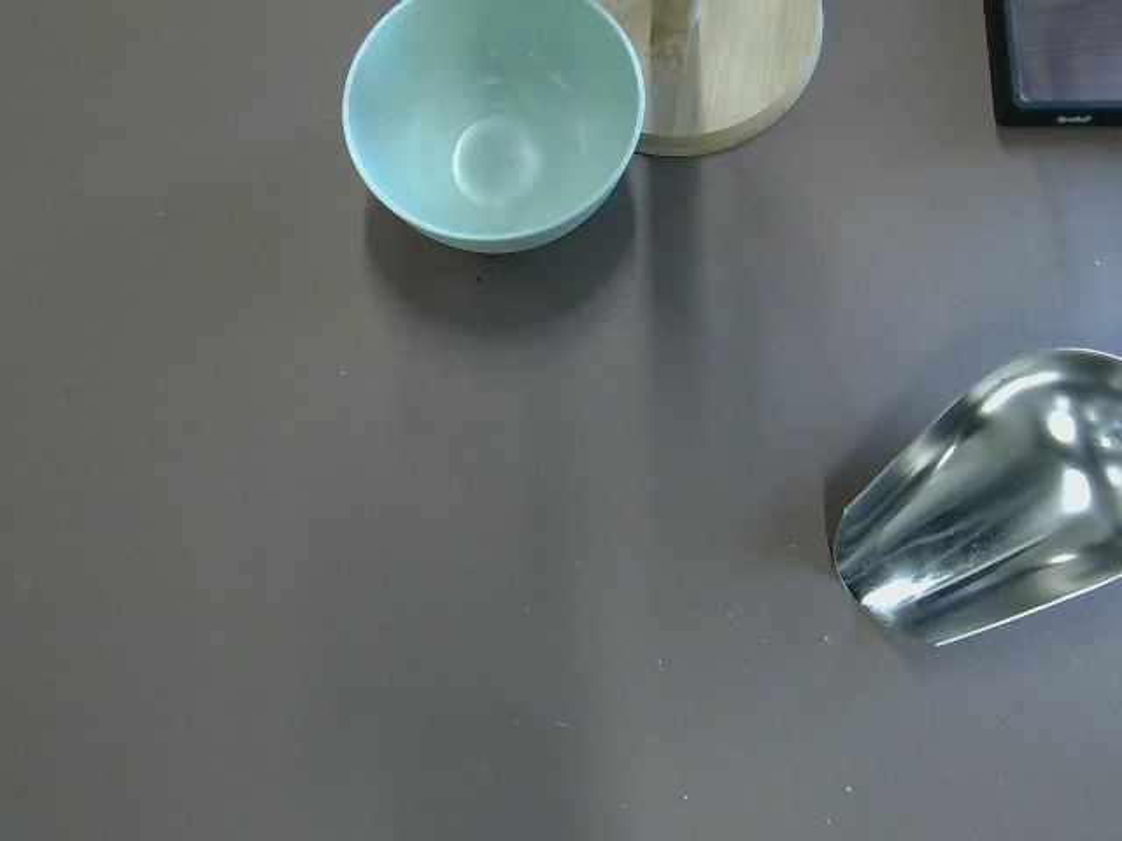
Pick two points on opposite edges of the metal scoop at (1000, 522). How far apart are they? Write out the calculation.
Real size ≈ 9.3 cm
Opposite edges: (955, 402), (1034, 610)
Size in pixels = √((1034 - 955)² + (610 - 402)²) = 222 px
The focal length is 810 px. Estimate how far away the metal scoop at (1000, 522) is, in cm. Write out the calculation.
Depth = focal length · real size / size in pixels = 810 · 9.3 / 222 = 33.9 cm
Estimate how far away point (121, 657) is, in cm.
37.4
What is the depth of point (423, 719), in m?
0.364
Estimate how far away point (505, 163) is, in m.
0.409
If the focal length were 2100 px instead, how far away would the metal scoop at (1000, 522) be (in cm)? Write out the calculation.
Depth = focal length · real size / size in pixels = 2100 · 9.3 / 222 = 88.0 cm
